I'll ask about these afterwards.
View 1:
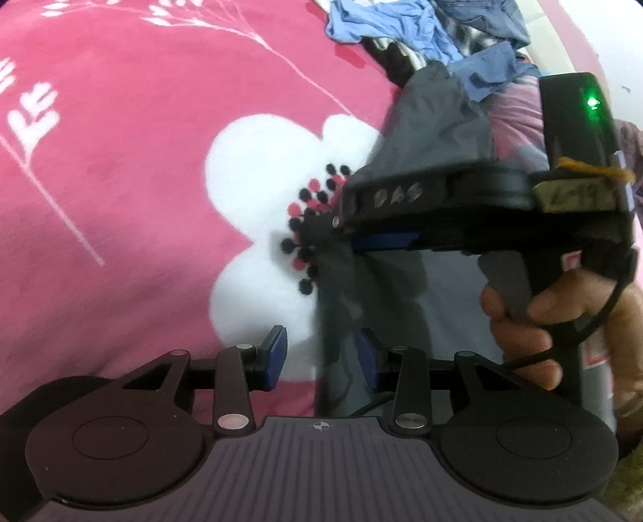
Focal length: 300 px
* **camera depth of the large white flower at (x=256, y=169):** 18.1 centimetres
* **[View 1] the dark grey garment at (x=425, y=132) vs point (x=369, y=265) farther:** the dark grey garment at (x=425, y=132)
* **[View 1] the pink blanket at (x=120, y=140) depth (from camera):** 12.5 centimetres
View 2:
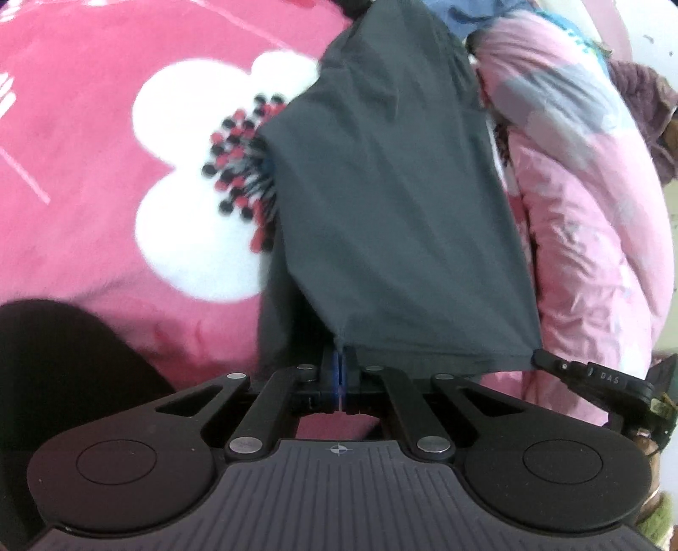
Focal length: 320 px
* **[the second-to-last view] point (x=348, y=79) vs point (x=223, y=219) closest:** point (x=223, y=219)
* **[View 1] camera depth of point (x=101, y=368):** 10.7 centimetres
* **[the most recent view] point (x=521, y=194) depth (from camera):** 46.2 centimetres
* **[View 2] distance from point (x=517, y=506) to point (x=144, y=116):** 24.7 centimetres
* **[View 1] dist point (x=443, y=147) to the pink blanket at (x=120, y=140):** 31.2 centimetres
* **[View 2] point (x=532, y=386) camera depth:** 41.6 centimetres
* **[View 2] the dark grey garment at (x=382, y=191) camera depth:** 23.8 centimetres
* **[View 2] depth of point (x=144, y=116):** 15.9 centimetres
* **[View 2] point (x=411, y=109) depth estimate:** 28.6 centimetres
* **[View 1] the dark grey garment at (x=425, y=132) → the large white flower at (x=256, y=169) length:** 19.5 centimetres
